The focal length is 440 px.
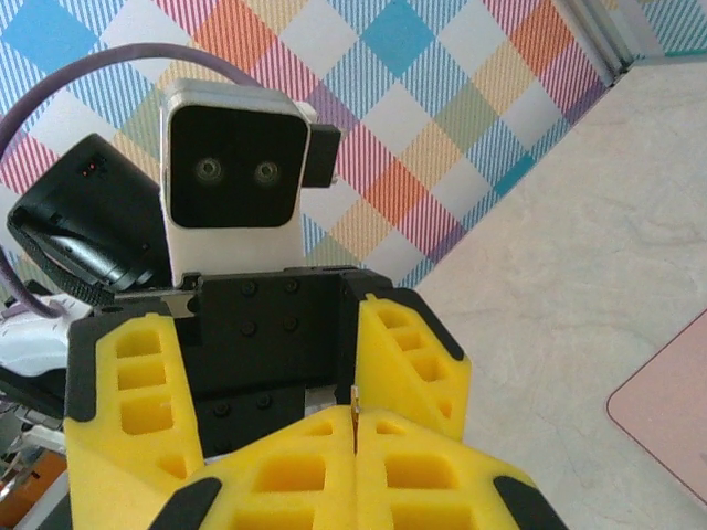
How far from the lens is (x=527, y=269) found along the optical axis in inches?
22.66

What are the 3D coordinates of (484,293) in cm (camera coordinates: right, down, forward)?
(19.2, 3.8, 61.1)

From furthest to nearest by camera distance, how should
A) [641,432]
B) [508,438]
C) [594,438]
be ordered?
[508,438] → [594,438] → [641,432]

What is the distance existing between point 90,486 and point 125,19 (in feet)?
2.250

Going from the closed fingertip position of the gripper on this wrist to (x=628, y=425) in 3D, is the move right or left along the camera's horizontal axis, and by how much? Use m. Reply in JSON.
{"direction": "right", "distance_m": 0.187}

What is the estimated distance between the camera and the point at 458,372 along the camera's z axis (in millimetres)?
128

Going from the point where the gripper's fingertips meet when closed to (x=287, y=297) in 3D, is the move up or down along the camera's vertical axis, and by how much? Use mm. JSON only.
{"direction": "up", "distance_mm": 24}

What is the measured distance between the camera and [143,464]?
0.276 ft

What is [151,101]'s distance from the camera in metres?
0.636

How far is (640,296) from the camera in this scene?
1.426ft

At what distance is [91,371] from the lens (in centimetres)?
10.1

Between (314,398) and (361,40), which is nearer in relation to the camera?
(314,398)

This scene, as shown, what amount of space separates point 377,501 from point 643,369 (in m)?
0.324

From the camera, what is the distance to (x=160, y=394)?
0.324 feet

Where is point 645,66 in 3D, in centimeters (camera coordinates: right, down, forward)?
(45.6, -30.6, 65.9)

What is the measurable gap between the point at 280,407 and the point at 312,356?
2.3 cm

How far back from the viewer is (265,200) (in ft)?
0.496

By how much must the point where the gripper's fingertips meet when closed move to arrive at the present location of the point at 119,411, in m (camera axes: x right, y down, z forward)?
(-0.051, -0.004, 0.000)

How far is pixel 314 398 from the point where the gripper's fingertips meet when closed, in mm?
88

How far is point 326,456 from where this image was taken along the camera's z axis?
7.1 cm

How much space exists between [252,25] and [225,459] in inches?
26.91

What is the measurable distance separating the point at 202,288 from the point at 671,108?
665 mm

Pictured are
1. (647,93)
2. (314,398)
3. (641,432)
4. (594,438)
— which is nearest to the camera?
(314,398)

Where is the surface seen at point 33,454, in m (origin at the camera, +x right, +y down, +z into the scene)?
(-2.130, 1.273, 2.912)

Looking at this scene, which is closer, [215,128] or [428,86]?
[215,128]

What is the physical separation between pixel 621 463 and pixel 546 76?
631mm

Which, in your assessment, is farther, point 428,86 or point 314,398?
point 428,86
